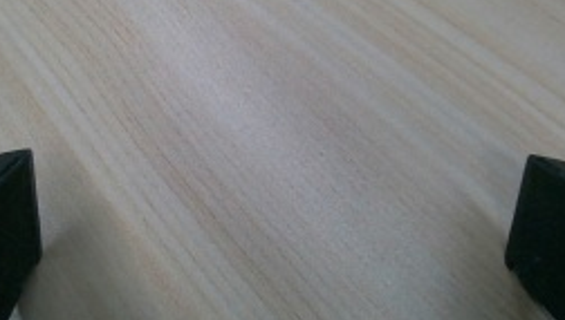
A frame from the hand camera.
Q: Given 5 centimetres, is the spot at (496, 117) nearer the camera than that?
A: no
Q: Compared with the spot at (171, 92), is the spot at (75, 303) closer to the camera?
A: yes
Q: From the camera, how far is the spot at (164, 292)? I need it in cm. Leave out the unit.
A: 9.3
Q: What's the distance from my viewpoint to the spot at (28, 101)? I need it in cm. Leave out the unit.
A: 10.6
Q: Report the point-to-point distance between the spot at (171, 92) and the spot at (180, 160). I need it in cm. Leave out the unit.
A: 1.7
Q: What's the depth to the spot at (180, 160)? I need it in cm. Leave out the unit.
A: 10.4
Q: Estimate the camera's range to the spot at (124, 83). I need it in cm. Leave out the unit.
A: 11.1
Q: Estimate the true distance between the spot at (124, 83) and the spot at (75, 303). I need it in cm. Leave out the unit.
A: 5.0
